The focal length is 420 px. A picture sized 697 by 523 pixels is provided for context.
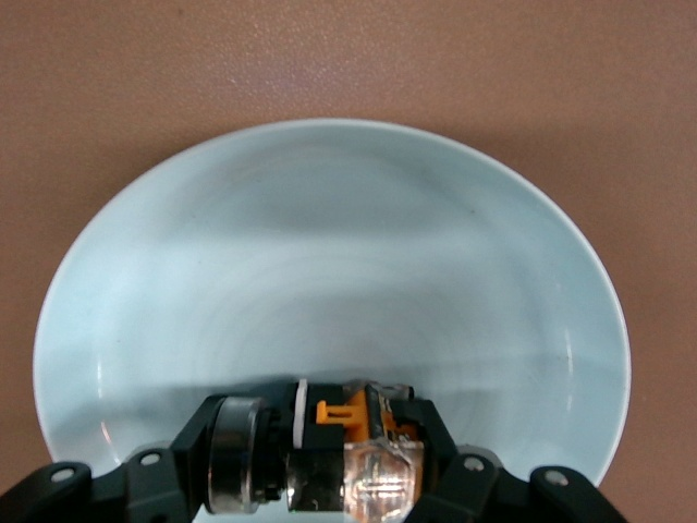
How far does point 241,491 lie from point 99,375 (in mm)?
62

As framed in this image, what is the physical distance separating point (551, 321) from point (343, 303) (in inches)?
2.63

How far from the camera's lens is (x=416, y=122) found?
0.398ft

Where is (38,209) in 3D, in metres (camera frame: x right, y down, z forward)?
(-0.095, -0.016, 0.127)

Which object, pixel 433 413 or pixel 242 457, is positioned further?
pixel 433 413

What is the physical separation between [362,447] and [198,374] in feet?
0.20

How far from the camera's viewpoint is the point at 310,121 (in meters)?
0.10

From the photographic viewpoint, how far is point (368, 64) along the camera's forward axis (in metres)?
0.12

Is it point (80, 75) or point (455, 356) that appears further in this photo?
point (455, 356)

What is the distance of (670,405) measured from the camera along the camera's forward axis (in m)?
0.15

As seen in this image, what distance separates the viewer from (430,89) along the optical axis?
11.9 centimetres

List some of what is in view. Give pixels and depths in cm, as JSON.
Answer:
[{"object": "switch", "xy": [327, 435], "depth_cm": 12.0}, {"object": "blue plate", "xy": [327, 250], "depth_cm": 13.0}]

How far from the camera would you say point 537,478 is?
0.10m

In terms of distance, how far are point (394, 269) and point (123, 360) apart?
94 millimetres

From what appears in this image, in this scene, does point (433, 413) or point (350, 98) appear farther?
point (433, 413)

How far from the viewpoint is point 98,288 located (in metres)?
0.12

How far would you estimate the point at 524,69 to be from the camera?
11.7 centimetres

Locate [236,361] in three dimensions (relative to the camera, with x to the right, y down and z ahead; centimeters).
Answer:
(-3.9, 3.3, 14.2)
